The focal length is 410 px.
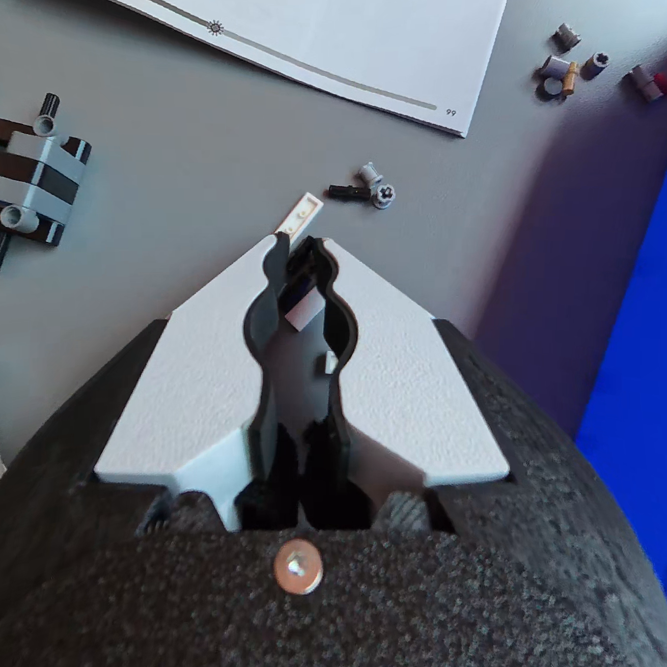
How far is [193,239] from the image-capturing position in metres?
0.150

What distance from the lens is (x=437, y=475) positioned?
0.068 metres

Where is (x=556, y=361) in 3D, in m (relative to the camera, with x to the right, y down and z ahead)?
(0.083, 0.009, 0.163)

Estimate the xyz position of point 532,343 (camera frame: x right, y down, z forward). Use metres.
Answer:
(0.075, 0.002, 0.163)

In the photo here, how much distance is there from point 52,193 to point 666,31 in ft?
0.842

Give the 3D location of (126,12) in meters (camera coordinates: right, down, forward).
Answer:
(-0.085, -0.132, 0.148)

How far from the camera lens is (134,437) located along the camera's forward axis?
0.070m

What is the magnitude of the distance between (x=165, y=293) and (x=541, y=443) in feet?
0.419

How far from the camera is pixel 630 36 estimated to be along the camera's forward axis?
170mm

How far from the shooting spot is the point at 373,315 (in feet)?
0.319

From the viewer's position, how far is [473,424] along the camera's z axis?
7.6 cm

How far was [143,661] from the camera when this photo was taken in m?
0.046

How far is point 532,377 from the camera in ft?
0.533

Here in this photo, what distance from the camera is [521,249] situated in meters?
0.163
